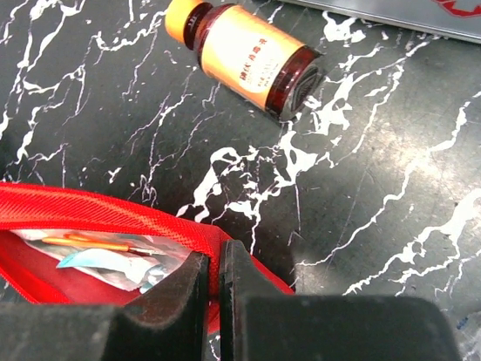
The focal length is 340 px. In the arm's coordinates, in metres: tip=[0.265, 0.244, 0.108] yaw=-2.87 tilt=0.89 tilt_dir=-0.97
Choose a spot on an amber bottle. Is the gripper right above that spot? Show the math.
Amber bottle: at (251, 56)
Spot straight below the gripper: (272, 225)
Gap right in the picture ≈ 0.000 m
Gap up in the picture ≈ 0.097 m
Picture right, in the arm's axes = (cos(yaw), sin(yaw)) = (cos(-2.87), sin(-2.87)) = (-0.963, -0.268)
Picture up, in the arm's axes = (-sin(yaw), cos(yaw)) = (0.268, -0.963)
Move = gap right × picture right + gap up × picture up = 0.000 × (-0.963, -0.268) + 0.097 × (0.268, -0.963) = (0.026, -0.093) m
New position = tip + move = (0.265, 0.244) + (0.026, -0.093) = (0.291, 0.151) m
Length of the move = √(0.026² + (-0.093)²) = 0.097 m
Lined up (within 0.02 m)? 0.097 ≥ 0.02, so no
